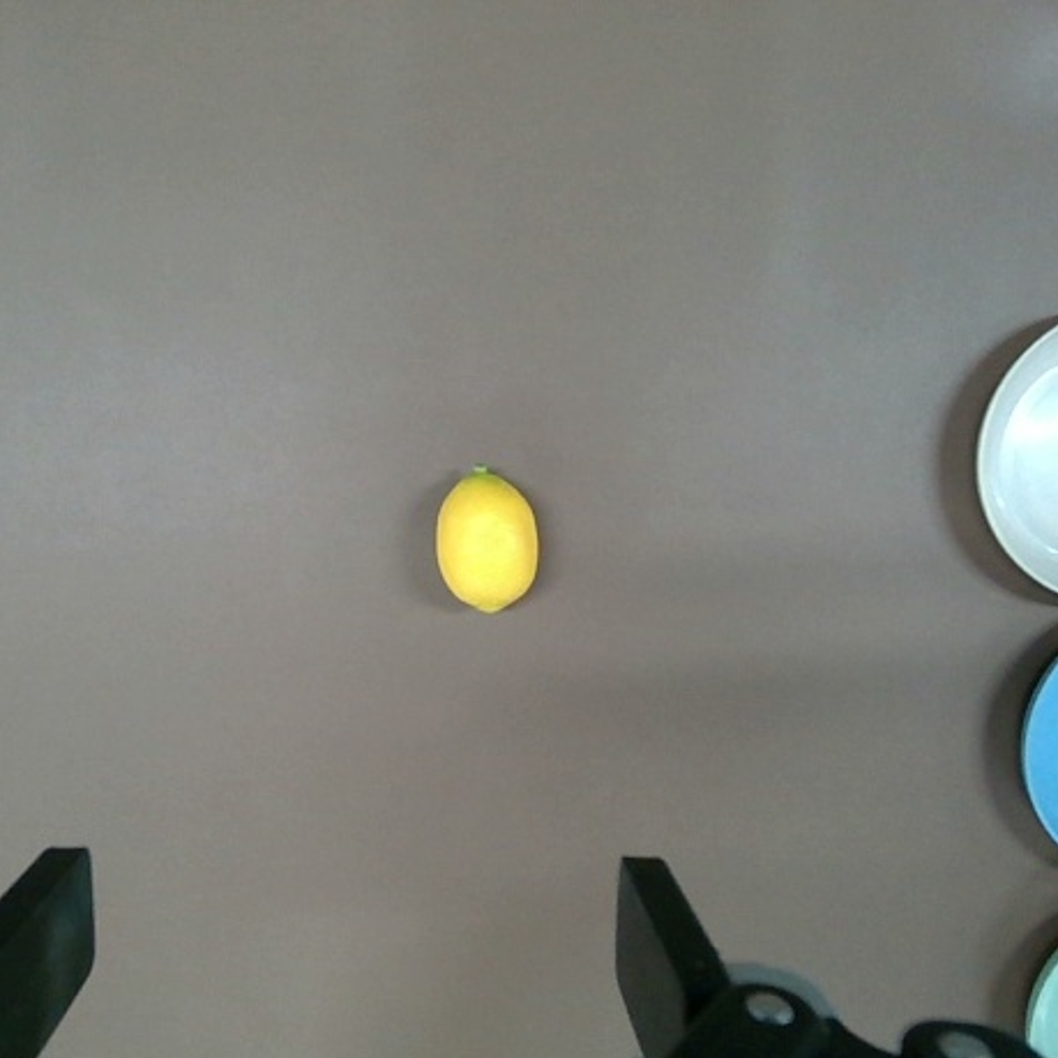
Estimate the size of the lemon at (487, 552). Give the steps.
Actual span: about 9.1 cm
Edge pixels: (487, 469), (487, 611)
Span in pixels = 611 - 469 = 142 px
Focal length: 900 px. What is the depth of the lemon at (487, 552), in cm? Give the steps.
Distance from the camera = focal length * actual span / span in pixels = 900 * 9.1 / 142 = 57.7 cm
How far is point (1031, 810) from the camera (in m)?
0.615
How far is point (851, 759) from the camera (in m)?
0.615
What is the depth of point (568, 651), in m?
0.612
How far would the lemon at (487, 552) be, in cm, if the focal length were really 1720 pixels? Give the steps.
Distance from the camera = focal length * actual span / span in pixels = 1720 * 9.1 / 142 = 110.2 cm
